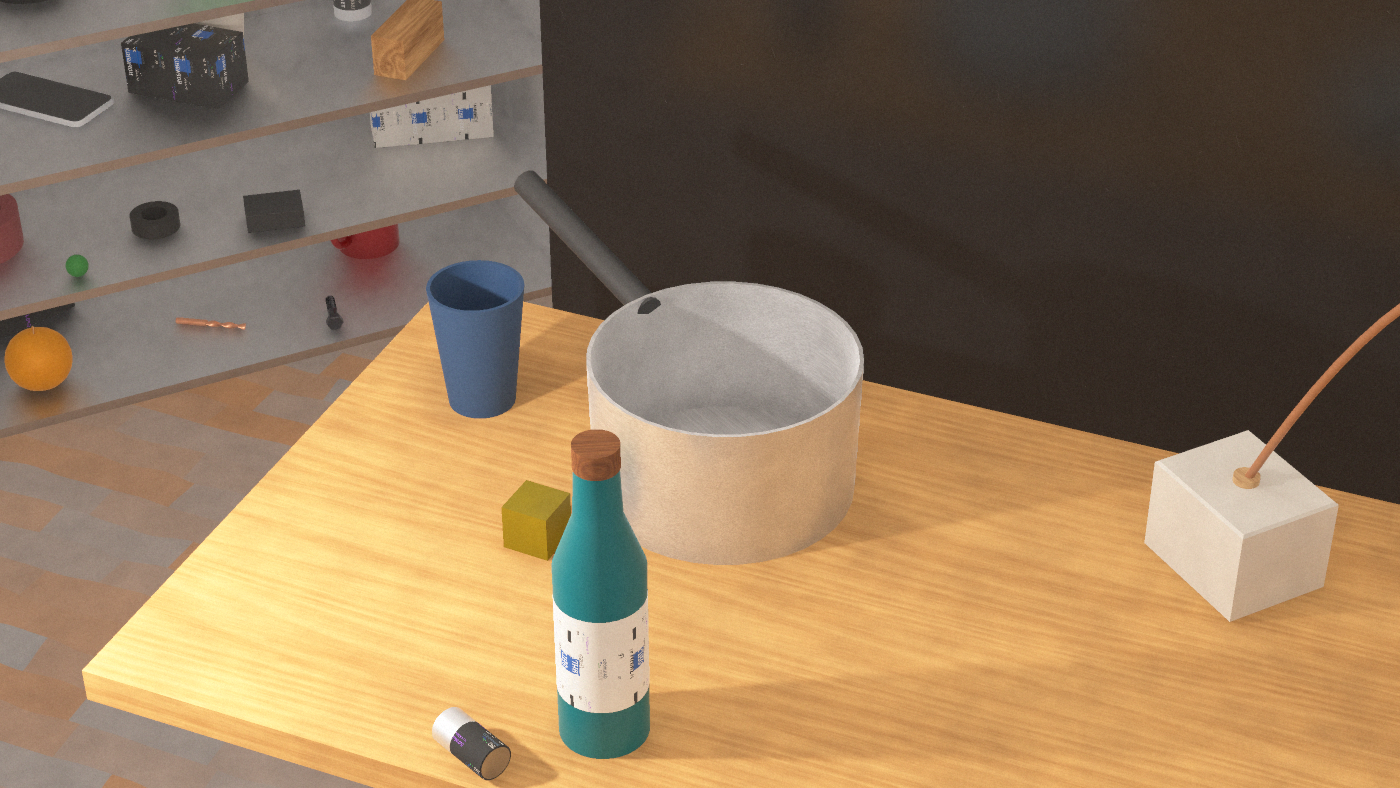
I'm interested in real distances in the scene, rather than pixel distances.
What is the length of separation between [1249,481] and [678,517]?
0.398 meters

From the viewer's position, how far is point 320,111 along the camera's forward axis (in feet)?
9.586

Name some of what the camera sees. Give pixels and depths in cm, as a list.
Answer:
- bottle (600, 610): 152.6 cm
- pot (719, 387): 190.6 cm

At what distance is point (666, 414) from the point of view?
190.6 cm

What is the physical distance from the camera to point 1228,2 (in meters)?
1.897

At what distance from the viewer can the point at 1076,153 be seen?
202.0cm

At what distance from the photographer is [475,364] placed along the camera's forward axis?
1873mm

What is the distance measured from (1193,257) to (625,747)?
714mm

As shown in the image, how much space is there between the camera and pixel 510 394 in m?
1.911

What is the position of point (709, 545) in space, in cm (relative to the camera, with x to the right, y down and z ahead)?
(0.7, 10.8, 175.2)

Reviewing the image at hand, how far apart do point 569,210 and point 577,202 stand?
348mm

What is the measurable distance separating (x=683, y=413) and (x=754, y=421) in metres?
0.056

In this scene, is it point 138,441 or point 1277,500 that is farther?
point 138,441

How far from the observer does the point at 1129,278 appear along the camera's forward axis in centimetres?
206.4

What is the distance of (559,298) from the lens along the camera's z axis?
91.36 inches

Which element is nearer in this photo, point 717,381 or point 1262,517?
point 1262,517

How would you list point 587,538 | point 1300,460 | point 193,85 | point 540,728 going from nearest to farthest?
point 587,538
point 540,728
point 1300,460
point 193,85

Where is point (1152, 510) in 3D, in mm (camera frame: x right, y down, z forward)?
(322, 83, 1757)
